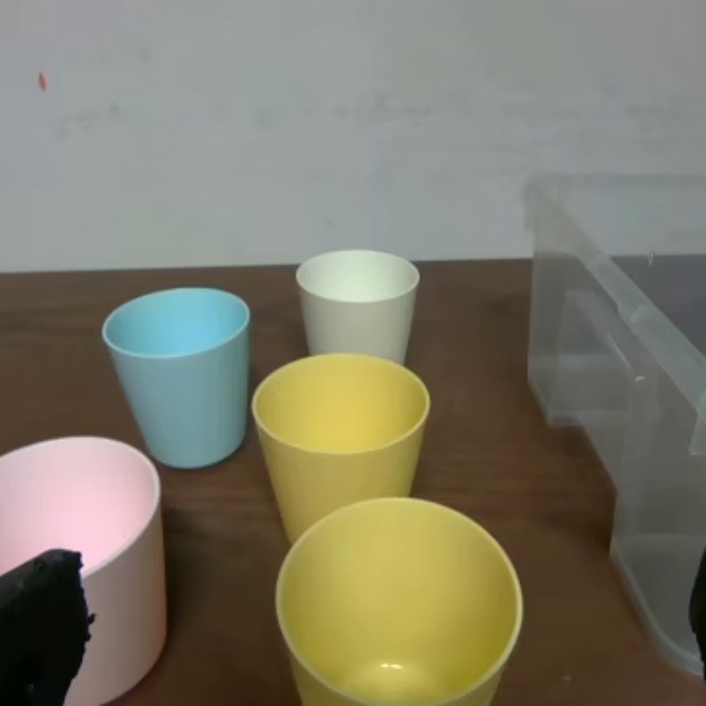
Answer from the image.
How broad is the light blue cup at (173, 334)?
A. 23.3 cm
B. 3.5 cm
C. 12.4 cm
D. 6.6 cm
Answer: D
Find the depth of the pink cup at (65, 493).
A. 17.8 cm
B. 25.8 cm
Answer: B
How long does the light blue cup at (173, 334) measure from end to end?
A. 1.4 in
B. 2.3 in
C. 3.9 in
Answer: C
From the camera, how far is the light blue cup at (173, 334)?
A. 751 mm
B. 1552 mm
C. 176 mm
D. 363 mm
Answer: D
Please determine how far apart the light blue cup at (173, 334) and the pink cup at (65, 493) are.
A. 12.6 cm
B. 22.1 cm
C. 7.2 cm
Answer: A
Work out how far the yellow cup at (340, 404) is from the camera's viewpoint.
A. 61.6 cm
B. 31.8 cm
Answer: B
